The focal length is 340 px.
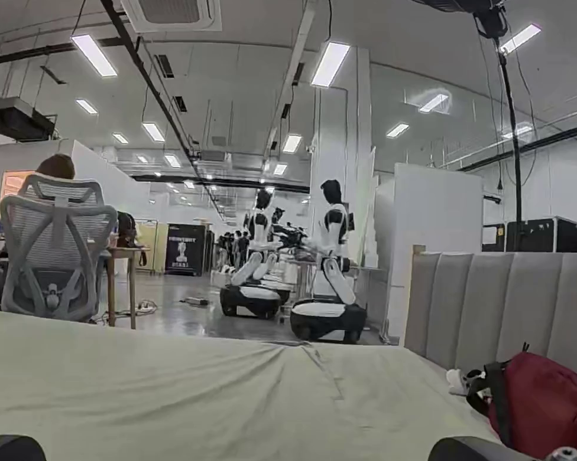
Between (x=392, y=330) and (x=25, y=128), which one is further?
(x=25, y=128)

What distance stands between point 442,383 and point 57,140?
7988mm

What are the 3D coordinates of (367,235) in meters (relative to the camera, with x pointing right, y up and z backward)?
(0.922, -0.043, -3.882)

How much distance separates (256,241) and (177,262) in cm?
424.9

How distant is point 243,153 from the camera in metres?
8.489

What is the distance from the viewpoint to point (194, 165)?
26.458 ft

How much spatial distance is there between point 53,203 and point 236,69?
21.955 feet

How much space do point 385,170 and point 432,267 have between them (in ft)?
22.321

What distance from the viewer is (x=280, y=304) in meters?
3.910

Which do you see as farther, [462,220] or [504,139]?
[504,139]

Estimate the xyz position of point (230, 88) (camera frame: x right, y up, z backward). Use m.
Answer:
(-1.268, 3.370, -7.431)

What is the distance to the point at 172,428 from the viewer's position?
450mm

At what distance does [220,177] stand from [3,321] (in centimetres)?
756.6

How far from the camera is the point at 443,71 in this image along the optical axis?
6.376 meters

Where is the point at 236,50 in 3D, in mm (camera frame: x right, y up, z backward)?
(-948, 3765, -6356)

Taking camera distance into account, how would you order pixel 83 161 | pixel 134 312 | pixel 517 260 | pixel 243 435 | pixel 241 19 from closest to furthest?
pixel 243 435
pixel 517 260
pixel 134 312
pixel 241 19
pixel 83 161

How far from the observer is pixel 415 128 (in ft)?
24.547

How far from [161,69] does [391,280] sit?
6813 mm

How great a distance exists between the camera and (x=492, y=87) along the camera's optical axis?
21.000ft

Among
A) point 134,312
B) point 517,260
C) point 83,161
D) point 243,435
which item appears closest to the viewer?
point 243,435

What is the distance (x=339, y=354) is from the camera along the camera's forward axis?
999 mm

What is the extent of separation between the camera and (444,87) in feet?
23.054

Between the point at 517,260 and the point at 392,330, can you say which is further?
the point at 392,330
